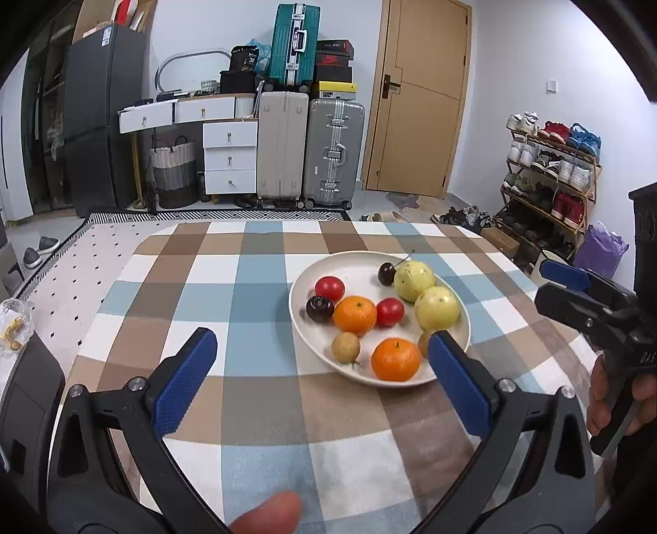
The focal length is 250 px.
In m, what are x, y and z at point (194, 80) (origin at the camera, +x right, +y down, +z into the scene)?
(-0.994, -1.390, 1.433)

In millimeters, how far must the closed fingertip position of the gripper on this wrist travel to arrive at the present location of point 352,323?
101

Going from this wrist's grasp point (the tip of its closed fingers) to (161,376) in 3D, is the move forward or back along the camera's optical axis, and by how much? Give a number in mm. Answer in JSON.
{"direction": "back", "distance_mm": 65}

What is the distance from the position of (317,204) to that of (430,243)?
4.393 ft

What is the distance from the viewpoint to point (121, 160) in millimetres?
1310

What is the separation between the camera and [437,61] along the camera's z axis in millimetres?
1647

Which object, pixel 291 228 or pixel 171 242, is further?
pixel 291 228

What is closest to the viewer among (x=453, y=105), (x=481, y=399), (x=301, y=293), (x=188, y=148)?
(x=481, y=399)

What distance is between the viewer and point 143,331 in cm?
20.9

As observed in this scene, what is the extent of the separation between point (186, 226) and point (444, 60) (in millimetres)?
2611

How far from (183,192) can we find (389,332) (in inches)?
68.68

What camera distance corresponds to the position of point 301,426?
16.1 centimetres

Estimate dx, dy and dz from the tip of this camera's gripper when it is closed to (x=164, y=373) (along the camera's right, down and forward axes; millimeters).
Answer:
(-53, 5, -63)

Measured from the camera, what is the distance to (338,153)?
1516 millimetres

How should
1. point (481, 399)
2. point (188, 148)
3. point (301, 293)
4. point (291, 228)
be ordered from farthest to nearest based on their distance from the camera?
point (188, 148), point (291, 228), point (301, 293), point (481, 399)

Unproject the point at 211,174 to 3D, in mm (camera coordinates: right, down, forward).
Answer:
(-727, -549, 1494)

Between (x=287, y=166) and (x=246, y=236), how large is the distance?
1.291m

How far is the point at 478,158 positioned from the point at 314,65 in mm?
1695

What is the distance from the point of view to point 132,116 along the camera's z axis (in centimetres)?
109.6

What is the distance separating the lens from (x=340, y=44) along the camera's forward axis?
4.203 ft

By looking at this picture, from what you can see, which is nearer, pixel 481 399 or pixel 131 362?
pixel 481 399

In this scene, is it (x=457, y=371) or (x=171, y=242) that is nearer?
(x=457, y=371)

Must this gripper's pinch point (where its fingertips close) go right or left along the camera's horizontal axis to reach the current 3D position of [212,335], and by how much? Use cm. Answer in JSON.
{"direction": "left", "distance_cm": 4.8}

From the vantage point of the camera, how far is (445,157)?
7.342ft

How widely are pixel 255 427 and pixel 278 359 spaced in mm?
71

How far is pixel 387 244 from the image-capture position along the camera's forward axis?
0.419 meters

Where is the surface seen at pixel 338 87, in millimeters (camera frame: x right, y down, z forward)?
(116, -1132, 1410)
